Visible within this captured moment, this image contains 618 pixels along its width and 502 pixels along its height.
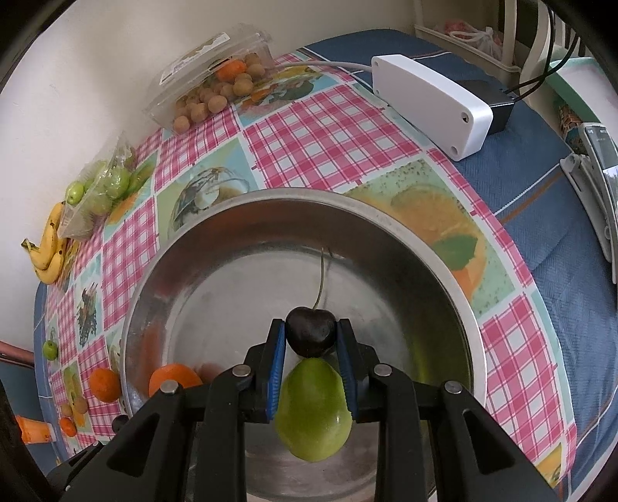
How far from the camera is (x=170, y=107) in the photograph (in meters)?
0.21

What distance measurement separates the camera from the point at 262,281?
15.3 centimetres

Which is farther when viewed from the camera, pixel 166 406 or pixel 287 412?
pixel 287 412

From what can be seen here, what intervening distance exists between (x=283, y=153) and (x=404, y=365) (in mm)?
181

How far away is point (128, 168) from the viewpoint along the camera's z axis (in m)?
0.26

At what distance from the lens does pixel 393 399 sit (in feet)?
0.20

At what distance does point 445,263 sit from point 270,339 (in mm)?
108

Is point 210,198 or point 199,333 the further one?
point 210,198

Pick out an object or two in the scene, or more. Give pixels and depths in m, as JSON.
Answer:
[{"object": "green pear", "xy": [312, 413], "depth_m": 0.090}, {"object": "steel bowl", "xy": [455, 294], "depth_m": 0.090}, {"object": "white box", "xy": [428, 104], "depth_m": 0.130}, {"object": "dark cherry", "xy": [310, 330], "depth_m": 0.112}]

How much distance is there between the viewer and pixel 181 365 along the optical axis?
0.13 meters

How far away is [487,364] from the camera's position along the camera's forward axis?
9.8cm

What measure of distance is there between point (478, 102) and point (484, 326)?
5.82 inches

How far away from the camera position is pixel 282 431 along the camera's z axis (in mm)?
94

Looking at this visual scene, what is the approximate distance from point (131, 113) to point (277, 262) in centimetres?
39.9

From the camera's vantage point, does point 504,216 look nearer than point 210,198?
Yes

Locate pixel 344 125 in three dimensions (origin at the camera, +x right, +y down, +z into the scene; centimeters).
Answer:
(3.2, -12.1, 17.8)

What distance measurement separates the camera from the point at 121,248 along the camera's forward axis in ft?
0.72

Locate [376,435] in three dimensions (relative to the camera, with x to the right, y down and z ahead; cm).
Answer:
(3.9, 9.6, 10.5)
